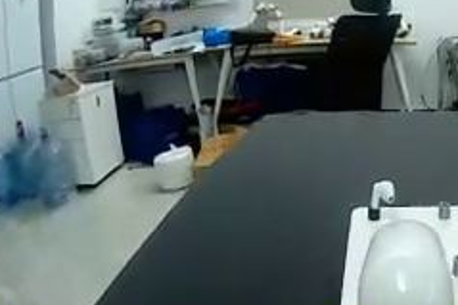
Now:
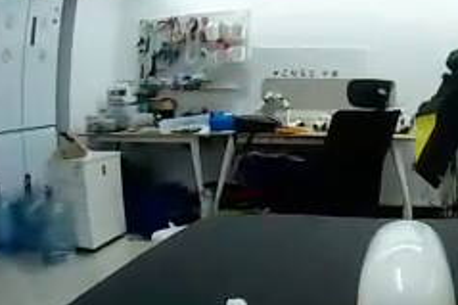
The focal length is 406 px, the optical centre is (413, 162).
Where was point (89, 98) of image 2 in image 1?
[74, 32]
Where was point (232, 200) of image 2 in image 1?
[231, 115]
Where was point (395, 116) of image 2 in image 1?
[396, 20]
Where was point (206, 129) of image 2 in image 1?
[200, 46]
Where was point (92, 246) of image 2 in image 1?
[93, 181]
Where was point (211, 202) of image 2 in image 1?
[210, 119]
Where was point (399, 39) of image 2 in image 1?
out of view
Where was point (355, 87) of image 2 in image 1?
out of view
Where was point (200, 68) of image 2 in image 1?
out of view
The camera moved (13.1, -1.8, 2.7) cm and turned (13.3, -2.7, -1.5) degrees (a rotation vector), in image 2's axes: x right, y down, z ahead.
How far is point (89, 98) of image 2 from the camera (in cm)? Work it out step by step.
Same point in image 1: (74, 32)
Lens distortion: too large to triangulate
Depth by eye ≈ 264.5 cm
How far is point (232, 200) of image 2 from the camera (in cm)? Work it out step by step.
Same point in image 1: (231, 115)
Lens distortion: too large to triangulate
Depth by eye ≈ 260.9 cm
